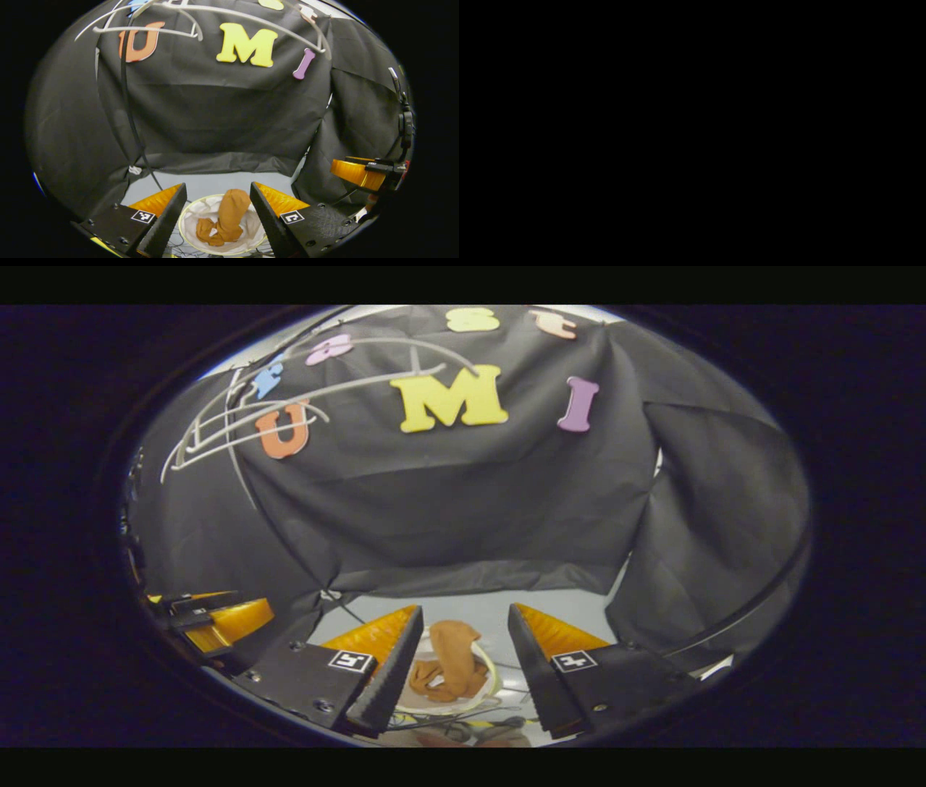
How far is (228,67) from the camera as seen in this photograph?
590mm

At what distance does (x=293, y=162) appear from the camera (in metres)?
1.105

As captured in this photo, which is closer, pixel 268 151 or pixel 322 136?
pixel 322 136

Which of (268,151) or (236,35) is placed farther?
(268,151)

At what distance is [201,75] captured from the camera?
1.946ft

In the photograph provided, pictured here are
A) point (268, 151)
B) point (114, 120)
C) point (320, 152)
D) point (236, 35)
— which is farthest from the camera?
point (268, 151)

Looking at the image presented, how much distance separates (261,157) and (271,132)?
0.996 feet

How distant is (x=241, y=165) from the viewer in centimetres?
104.8

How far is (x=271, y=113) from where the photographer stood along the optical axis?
804 millimetres

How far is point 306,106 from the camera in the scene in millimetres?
811

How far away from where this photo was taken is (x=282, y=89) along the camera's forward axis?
70.3 cm

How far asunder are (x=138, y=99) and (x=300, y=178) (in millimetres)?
1415

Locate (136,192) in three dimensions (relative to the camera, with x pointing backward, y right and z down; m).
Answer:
(-0.706, -0.728, 0.585)

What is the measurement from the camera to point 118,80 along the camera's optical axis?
497 millimetres

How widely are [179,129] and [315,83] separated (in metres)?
0.985

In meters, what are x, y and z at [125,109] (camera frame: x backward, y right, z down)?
(-0.613, -0.650, -0.136)

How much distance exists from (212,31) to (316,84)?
0.761 meters

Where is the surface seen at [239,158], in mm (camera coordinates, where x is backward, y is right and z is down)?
(-1041, 86, 270)

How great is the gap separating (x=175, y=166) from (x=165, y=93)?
67.4 centimetres

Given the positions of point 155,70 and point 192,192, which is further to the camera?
point 192,192

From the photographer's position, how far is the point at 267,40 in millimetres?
515

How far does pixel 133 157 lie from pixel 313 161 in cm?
145.4

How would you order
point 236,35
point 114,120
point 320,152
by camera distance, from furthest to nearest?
point 320,152, point 114,120, point 236,35
